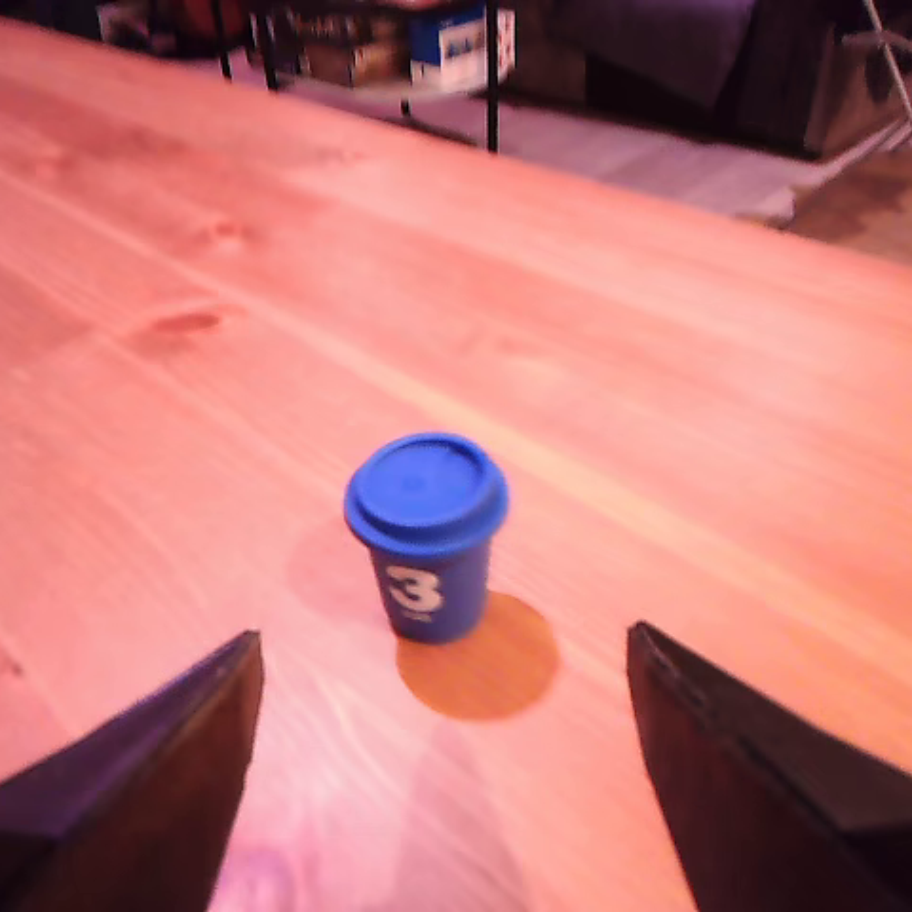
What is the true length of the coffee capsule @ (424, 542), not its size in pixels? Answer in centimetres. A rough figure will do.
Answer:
Roughly 5 cm.
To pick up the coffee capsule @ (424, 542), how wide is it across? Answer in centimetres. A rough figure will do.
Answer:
Roughly 3 cm.
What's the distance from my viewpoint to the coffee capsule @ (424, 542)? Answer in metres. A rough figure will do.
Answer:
Roughly 0.18 m.
